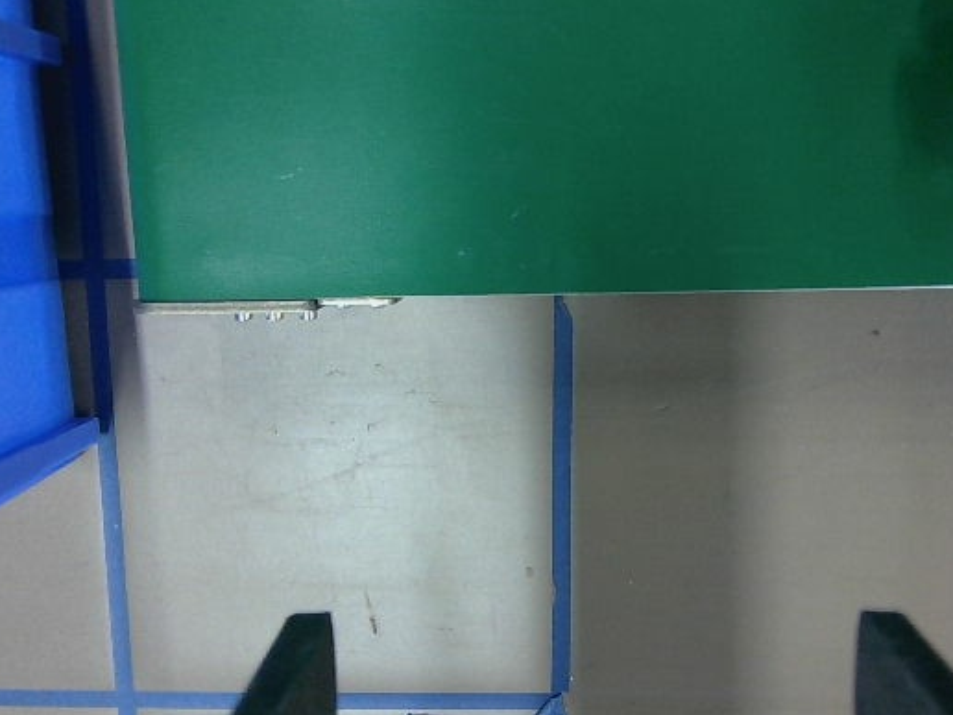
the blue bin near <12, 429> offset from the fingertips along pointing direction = 22.5 cm
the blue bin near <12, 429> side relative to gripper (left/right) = left
